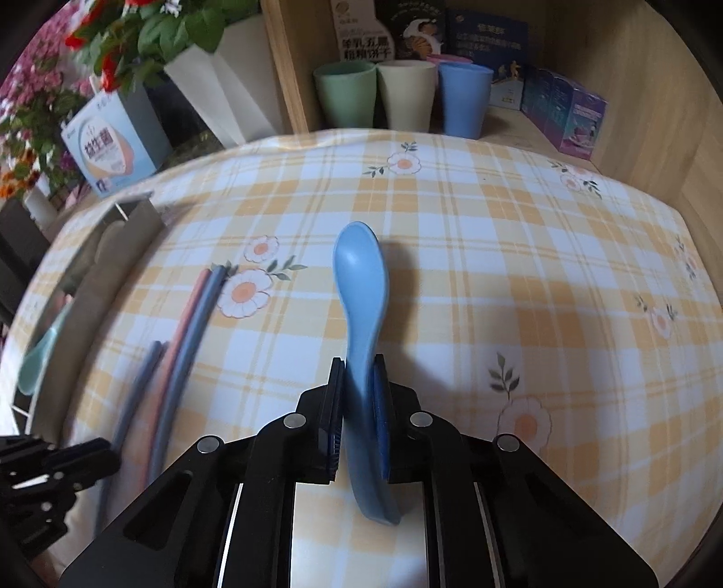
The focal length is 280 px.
* **the point at column 362, row 503 depth estimate:** 3.7 inches.
* **depth to the point at column 191, row 179:** 10.9 inches.
* **the white vase near column 213, row 91 depth:** 8.5 inches.
* **proximity winner the point at column 130, row 291 vs the point at column 550, row 312:** The point at column 550, row 312.
* **the blue spoon near column 362, row 272 distance from lens:** 5.3 inches.
